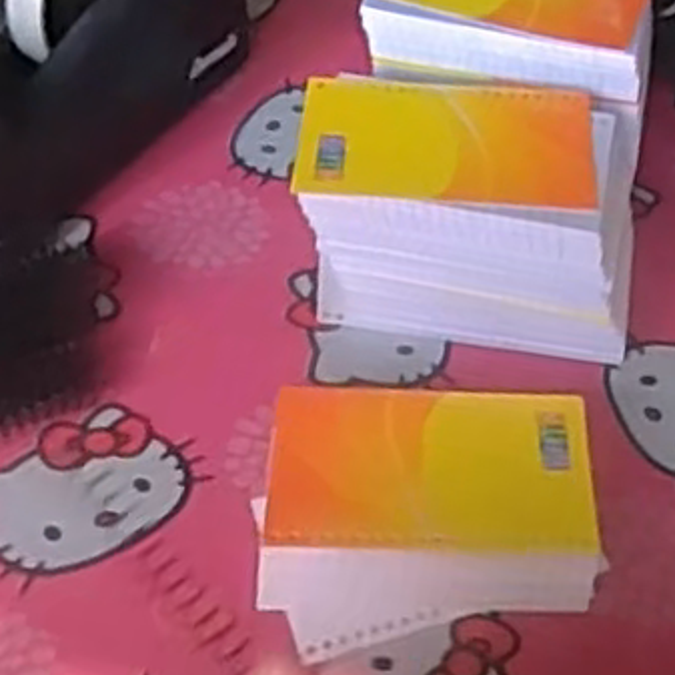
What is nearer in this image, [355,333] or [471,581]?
[471,581]

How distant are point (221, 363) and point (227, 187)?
0.399ft

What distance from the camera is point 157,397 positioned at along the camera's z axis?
59.5cm

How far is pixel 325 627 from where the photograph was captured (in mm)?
516

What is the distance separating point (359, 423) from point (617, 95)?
0.201m

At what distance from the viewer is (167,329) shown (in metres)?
0.623

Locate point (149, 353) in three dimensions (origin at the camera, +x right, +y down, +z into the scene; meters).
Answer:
(-0.086, 0.007, 0.612)

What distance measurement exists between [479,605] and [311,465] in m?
0.088

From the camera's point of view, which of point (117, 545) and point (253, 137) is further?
point (253, 137)

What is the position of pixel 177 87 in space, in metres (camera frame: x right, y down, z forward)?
(-0.086, -0.136, 0.710)

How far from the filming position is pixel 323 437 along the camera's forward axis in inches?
21.36

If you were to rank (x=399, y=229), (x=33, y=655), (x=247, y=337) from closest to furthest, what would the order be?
(x=33, y=655)
(x=399, y=229)
(x=247, y=337)

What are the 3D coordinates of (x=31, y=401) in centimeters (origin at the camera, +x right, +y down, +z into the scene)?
(-13.4, 2.8, 59.3)

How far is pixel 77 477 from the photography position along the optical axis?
56.6cm

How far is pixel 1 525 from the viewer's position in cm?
54.9

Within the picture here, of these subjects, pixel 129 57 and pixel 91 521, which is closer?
pixel 91 521

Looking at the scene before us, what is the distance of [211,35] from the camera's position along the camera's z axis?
2.350ft

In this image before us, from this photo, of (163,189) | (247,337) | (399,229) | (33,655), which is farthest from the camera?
(163,189)

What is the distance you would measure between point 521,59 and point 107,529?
28.1 centimetres

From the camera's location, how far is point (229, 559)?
21.32 inches

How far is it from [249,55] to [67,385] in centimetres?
26.1

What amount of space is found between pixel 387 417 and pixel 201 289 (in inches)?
5.42

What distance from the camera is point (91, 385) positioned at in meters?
0.597
